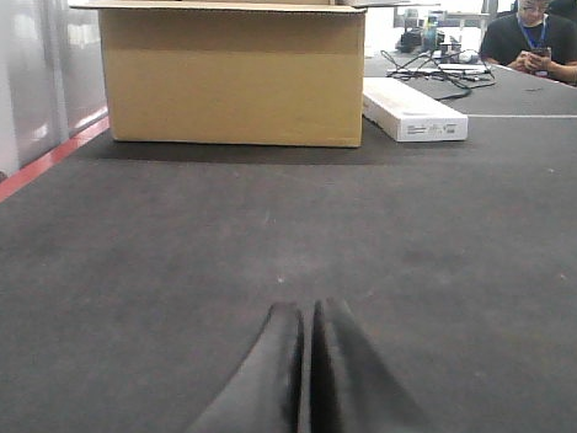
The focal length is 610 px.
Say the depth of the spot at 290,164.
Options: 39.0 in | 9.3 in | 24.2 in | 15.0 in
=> 39.0 in
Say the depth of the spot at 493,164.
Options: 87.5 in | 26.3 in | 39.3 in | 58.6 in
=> 39.3 in
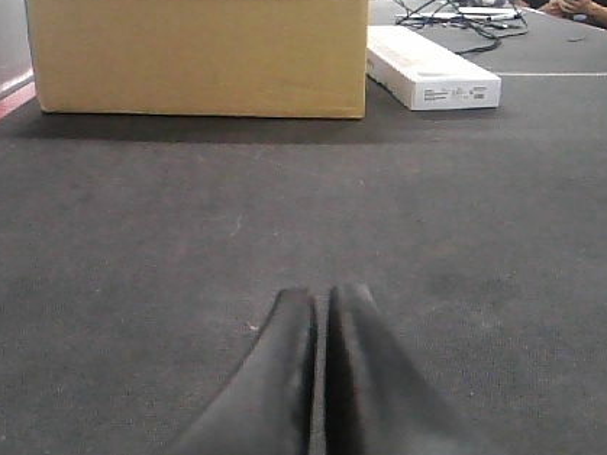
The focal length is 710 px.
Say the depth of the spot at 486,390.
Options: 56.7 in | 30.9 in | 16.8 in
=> 16.8 in
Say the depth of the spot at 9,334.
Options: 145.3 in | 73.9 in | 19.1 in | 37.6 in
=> 19.1 in
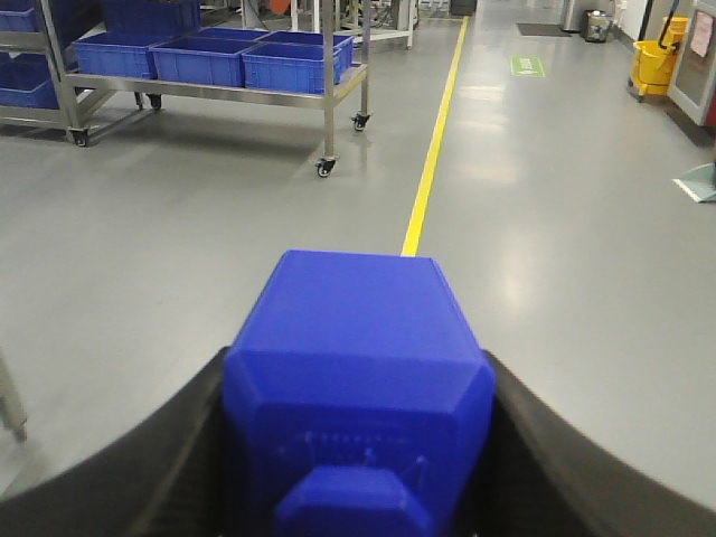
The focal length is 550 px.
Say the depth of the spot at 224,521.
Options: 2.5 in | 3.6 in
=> 3.6 in
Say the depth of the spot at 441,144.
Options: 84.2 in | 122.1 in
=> 122.1 in
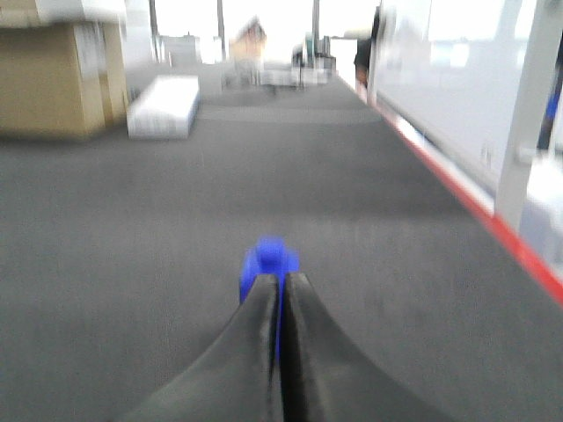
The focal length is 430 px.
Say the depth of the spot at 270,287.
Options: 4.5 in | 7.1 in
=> 4.5 in
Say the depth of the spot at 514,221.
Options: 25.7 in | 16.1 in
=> 25.7 in
